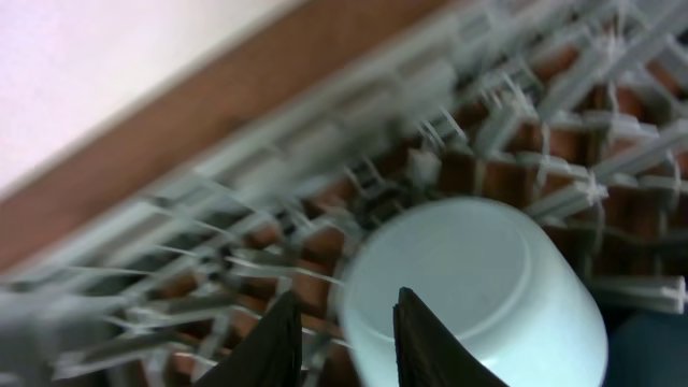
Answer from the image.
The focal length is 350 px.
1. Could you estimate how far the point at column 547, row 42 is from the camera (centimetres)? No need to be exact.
I'd say 25 cm.
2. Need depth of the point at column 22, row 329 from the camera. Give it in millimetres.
It's about 211 mm away.
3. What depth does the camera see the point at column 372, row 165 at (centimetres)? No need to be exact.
It's roughly 26 cm from the lens.
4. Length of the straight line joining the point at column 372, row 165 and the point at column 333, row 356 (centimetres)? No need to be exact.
13 cm or so.
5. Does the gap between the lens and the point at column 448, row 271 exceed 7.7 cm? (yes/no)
Yes
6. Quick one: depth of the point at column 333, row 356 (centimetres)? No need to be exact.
Maybe 23 cm.
